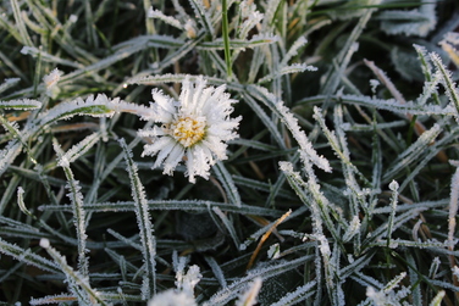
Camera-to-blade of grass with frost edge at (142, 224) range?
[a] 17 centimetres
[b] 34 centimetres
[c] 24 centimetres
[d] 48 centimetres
[a] 17 centimetres
